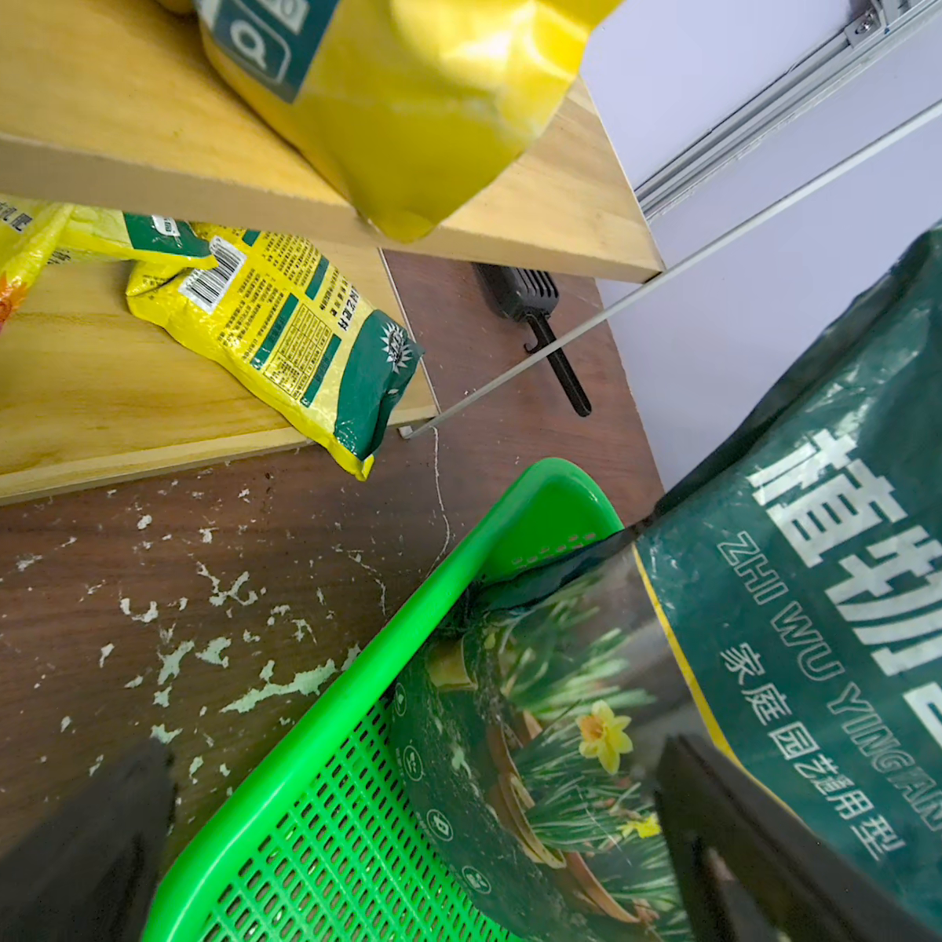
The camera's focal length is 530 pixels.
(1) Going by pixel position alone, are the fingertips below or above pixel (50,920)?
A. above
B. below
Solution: A.
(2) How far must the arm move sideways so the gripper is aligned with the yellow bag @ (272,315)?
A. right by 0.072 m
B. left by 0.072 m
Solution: B.
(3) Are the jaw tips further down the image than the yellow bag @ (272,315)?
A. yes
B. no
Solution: A.
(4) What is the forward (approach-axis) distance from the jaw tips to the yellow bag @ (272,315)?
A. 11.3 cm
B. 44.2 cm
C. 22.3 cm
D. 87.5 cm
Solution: C.
